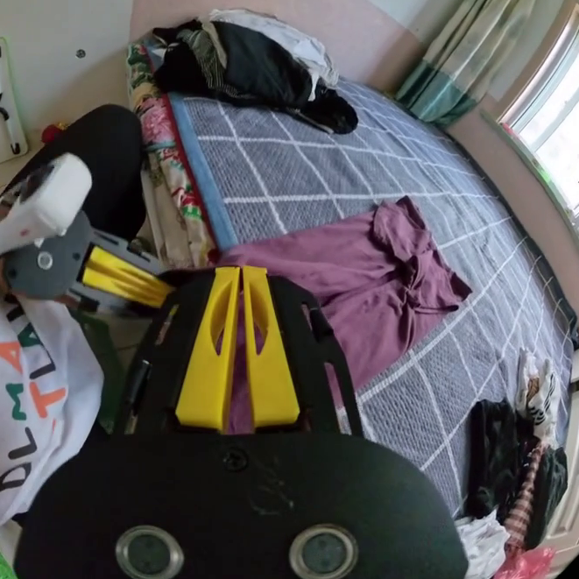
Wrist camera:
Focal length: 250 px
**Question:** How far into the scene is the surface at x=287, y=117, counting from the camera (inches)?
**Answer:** approximately 25.2 in

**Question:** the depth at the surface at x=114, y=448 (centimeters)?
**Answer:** approximately 4.2 cm

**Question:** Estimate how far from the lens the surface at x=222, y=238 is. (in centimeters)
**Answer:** approximately 36.8 cm

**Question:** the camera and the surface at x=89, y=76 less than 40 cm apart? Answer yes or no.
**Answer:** no

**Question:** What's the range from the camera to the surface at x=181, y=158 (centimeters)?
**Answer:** approximately 40.9 cm

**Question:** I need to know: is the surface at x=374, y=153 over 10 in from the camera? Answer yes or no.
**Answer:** yes

